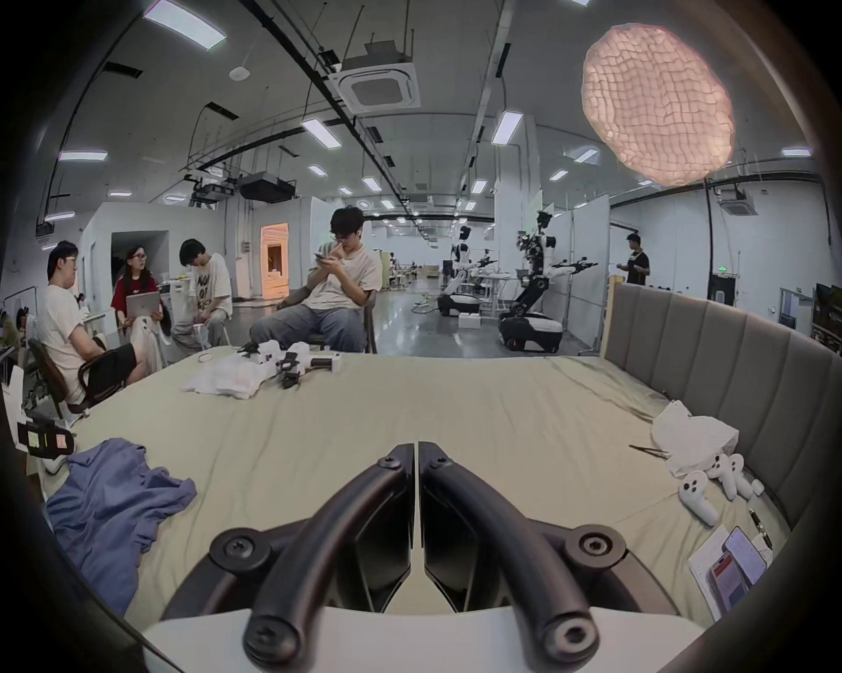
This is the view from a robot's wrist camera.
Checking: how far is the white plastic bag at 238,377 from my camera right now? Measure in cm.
Close to 63.7 cm.
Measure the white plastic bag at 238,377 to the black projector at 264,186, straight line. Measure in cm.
It comes to 691.8 cm.
